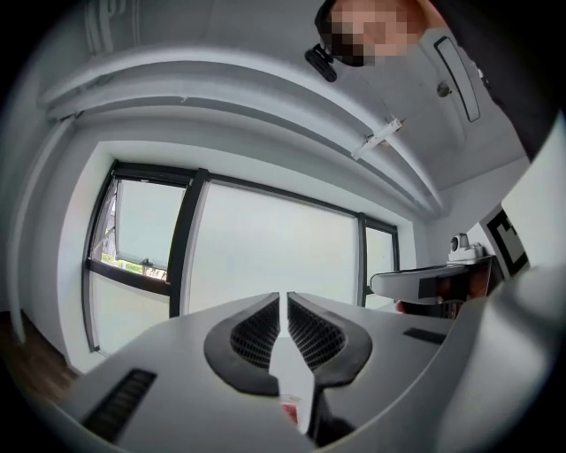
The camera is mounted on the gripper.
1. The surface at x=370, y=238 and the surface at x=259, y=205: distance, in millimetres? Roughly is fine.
1340 millimetres
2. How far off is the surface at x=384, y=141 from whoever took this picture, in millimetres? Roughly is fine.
732 millimetres
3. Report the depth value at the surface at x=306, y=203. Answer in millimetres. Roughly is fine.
1192 millimetres
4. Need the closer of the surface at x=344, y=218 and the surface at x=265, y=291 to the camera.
The surface at x=265, y=291
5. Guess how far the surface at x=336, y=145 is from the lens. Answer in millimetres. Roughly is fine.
842 millimetres
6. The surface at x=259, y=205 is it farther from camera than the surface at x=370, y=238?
No
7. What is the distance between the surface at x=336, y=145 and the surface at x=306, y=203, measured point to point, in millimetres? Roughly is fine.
541 millimetres
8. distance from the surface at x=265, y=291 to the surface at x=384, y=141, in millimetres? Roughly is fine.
1428 millimetres
